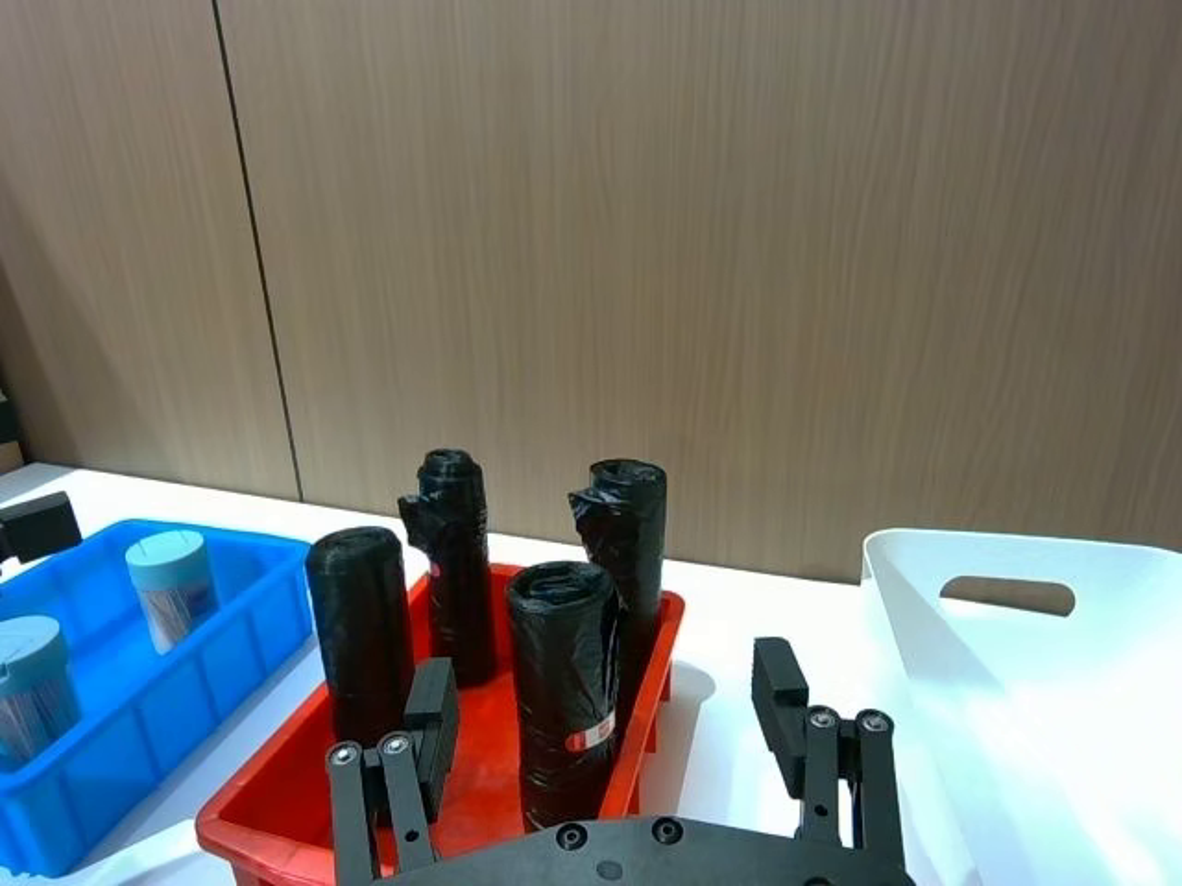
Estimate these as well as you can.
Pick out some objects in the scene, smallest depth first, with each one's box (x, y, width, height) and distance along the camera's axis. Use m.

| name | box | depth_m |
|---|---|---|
| black plastic bag roll | [506, 561, 115, 268] | 0.294 |
| black plastic bag roll | [305, 528, 109, 220] | 0.333 |
| red plastic bin | [196, 565, 489, 321] | 0.342 |
| blue plastic bin | [0, 521, 310, 356] | 0.394 |
| black plastic bag roll | [569, 460, 98, 269] | 0.407 |
| white plastic basket | [862, 530, 320, 356] | 0.430 |
| black plastic bag roll | [399, 449, 98, 238] | 0.439 |

